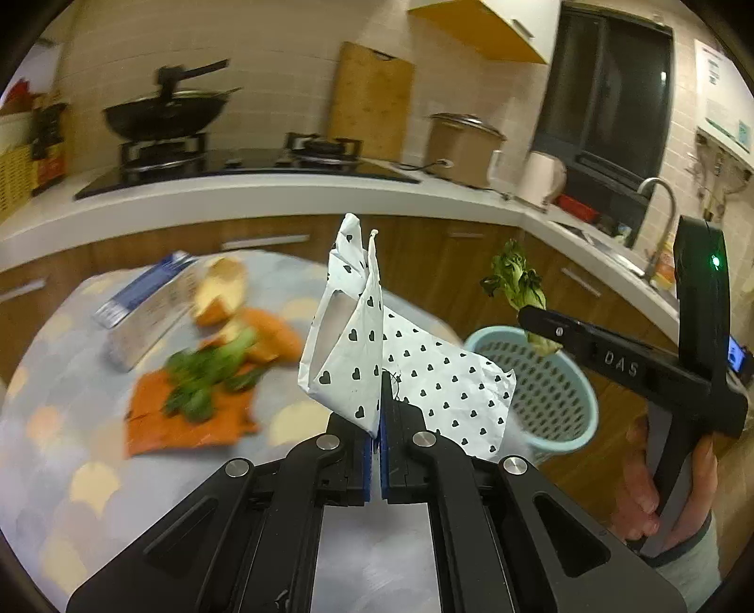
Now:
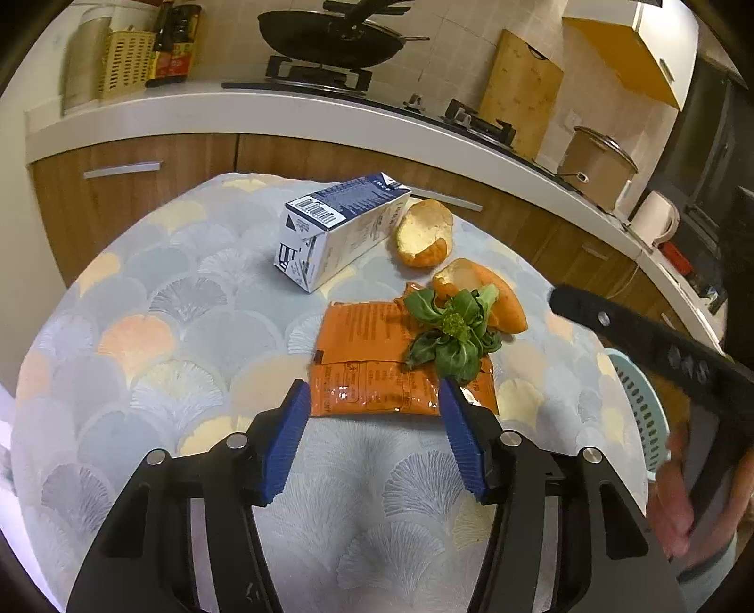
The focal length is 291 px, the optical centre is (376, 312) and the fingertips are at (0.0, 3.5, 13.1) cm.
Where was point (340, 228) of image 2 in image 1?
[125, 322]
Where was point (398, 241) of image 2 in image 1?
[195, 306]
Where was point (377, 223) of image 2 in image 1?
[172, 299]
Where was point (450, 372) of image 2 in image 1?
[191, 415]
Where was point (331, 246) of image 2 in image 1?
[124, 336]
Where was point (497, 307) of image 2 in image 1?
[269, 343]
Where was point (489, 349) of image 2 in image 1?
[234, 387]
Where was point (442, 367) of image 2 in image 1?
[184, 412]
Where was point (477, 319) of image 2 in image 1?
[210, 368]
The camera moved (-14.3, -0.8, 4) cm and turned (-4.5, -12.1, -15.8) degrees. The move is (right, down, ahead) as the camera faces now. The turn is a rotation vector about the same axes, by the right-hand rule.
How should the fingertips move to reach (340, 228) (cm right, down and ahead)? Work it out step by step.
Same point in image 1: (125, 322)
Lens distortion: too large to triangulate
Estimated depth ≈ 17.4 cm
Right of the camera ≈ -2.2 cm
Down from the camera ≈ -5.2 cm
From the fingertips = (right, down, depth) - fingertips = (-2.2, -5.2, 17.4) - (0.0, 3.5, 13.1) = (-2.2, -8.7, 4.3) cm
Between the fingers? no
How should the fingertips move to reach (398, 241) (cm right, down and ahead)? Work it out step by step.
Same point in image 1: (195, 306)
Lens distortion: too large to triangulate
Estimated depth ≈ 26.0 cm
Right of the camera ≈ 2.0 cm
Down from the camera ≈ -6.5 cm
From the fingertips = (right, down, depth) - fingertips = (2.0, -6.5, 26.0) - (0.0, 3.5, 13.1) = (2.0, -10.0, 12.9) cm
Between the fingers? no
